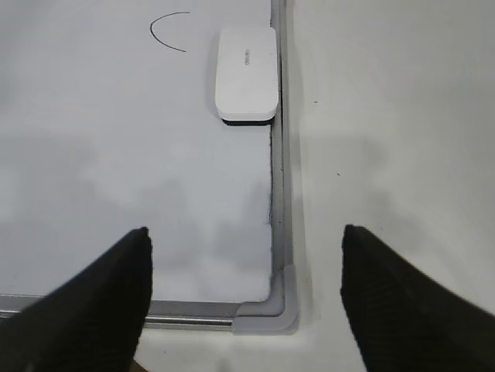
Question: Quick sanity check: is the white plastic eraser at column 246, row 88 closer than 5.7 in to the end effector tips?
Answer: no

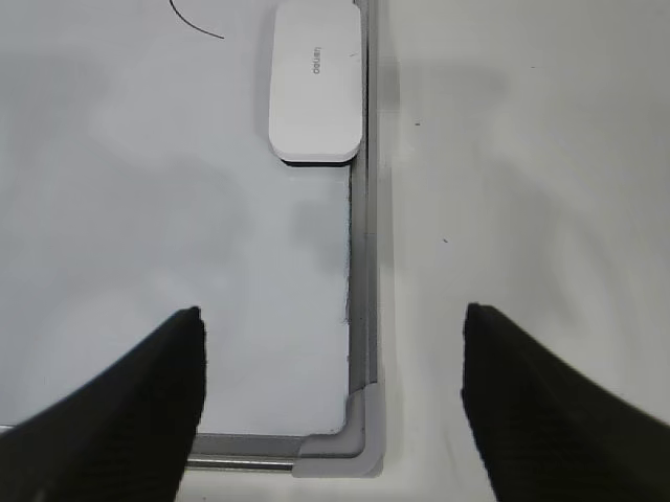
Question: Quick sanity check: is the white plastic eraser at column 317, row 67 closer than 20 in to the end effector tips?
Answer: yes

